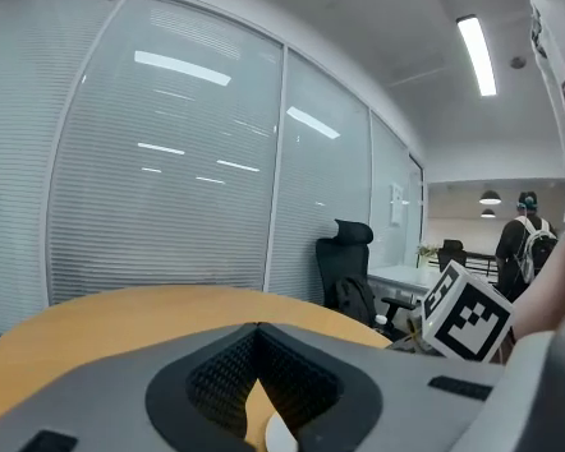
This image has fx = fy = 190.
nearer item, point column 164, row 192 vs point column 203, row 210 - Point column 164, row 192.
nearer item, point column 292, row 285 vs point column 343, row 153 - Point column 292, row 285.
nearer item, point column 171, row 111 vs point column 151, row 328 - Point column 151, row 328.
depth to point column 217, row 157 - 0.883 meters.
